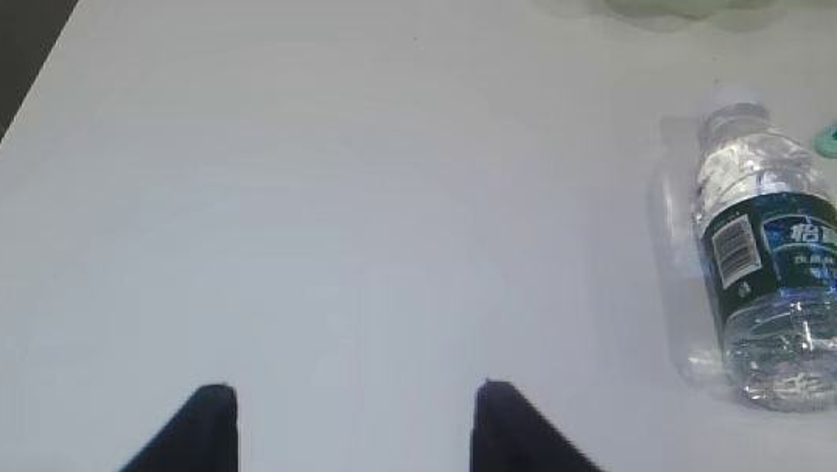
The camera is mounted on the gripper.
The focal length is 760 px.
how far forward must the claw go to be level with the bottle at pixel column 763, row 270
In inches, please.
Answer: 8.2in
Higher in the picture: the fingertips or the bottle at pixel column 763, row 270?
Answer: The bottle at pixel column 763, row 270
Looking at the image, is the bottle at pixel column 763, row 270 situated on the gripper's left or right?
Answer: Right
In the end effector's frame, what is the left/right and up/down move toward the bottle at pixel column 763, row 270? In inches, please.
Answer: 7.1in to the right, 2.4in down
